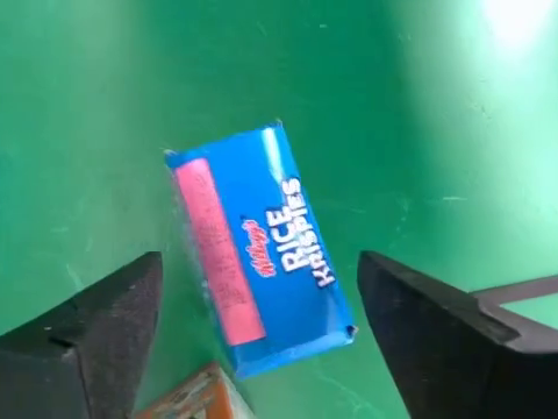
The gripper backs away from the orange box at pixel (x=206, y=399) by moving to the right.
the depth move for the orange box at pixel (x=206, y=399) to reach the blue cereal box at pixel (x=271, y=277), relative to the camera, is closer
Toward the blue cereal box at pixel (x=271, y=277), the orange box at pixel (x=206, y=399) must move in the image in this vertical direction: up.
